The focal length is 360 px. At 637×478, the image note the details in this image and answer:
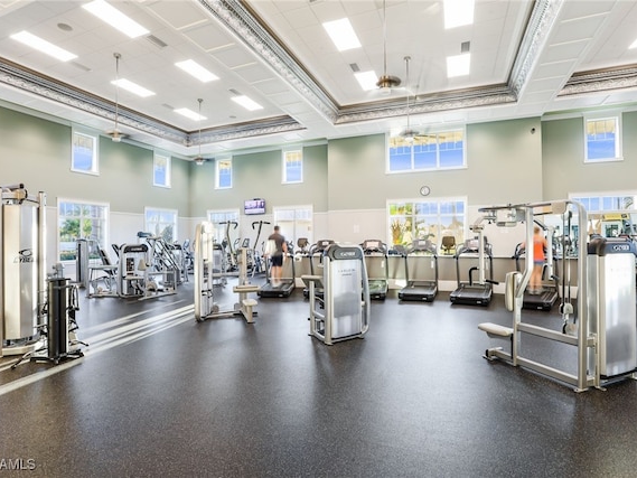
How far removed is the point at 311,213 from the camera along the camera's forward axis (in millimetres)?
12444

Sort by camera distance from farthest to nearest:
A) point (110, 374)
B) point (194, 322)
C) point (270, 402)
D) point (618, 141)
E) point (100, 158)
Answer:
point (100, 158) → point (618, 141) → point (194, 322) → point (110, 374) → point (270, 402)

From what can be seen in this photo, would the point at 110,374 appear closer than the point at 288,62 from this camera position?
Yes

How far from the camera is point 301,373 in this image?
11.8ft

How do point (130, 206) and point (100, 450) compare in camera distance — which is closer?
point (100, 450)

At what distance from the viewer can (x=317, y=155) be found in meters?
12.3

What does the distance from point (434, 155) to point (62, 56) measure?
900 cm

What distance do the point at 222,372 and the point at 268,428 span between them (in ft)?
4.20

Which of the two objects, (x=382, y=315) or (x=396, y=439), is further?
(x=382, y=315)

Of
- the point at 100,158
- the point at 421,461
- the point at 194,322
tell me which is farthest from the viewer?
the point at 100,158

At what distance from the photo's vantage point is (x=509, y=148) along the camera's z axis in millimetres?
9285

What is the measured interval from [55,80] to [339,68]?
638cm

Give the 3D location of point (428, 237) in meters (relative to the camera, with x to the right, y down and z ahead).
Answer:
(3.12, -0.03, 10.14)

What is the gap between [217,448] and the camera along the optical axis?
232cm

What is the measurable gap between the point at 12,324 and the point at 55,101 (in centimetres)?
624

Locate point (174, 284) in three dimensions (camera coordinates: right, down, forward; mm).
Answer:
(-3658, 1163, 8965)

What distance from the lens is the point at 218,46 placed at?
19.1 ft

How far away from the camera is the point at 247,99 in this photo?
30.2 ft

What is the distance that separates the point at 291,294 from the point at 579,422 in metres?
6.71

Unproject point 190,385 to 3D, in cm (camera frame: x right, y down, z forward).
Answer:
(-120, 138, 333)

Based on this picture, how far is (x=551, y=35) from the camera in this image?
542 cm

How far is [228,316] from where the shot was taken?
6167 millimetres

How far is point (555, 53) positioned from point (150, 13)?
21.1 ft
